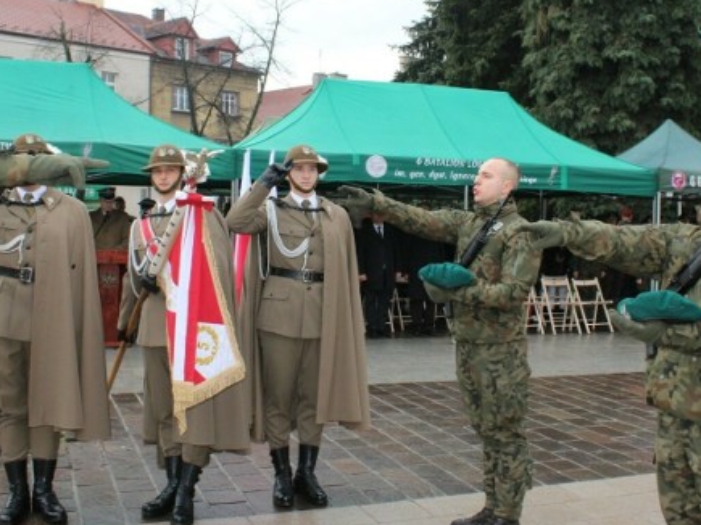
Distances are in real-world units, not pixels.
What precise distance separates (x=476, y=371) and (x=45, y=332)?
232 centimetres

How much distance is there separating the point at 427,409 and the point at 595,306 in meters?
7.51

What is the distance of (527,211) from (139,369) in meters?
16.3

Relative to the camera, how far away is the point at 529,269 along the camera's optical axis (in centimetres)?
420

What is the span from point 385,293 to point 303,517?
820 cm

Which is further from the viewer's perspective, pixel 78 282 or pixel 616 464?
pixel 616 464

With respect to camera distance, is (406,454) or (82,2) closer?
(406,454)

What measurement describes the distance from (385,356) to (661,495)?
7.82 meters

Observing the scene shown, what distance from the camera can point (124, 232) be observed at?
1164cm

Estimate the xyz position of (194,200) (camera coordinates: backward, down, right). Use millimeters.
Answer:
(-4766, -357, -900)

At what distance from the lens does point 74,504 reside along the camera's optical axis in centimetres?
482

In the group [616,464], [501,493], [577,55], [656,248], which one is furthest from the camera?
[577,55]

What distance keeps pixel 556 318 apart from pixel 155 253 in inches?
443

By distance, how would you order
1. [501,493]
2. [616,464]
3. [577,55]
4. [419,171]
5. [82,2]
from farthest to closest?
1. [82,2]
2. [577,55]
3. [419,171]
4. [616,464]
5. [501,493]

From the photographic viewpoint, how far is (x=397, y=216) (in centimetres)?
471

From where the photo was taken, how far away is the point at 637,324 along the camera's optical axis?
275 centimetres

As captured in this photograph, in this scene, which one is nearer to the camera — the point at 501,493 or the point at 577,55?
the point at 501,493

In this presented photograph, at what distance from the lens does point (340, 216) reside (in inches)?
207

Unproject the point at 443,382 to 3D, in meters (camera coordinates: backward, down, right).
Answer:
(-9.29, 1.33, 1.03)

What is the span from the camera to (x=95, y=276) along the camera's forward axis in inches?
189

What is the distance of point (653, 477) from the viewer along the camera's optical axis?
18.9 feet

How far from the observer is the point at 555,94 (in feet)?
72.5

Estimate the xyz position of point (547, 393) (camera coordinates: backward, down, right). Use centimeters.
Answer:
(-873, 136, 203)
